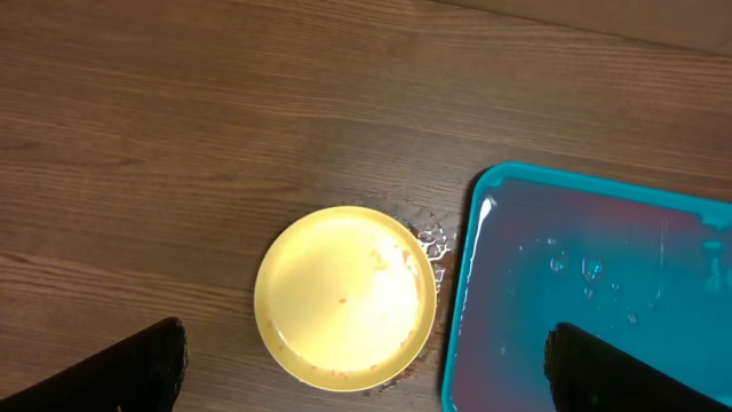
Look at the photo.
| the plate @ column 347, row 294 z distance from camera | 40.1 cm. |
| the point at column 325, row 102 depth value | 43.1 cm. |
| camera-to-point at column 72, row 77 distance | 41.6 cm. |
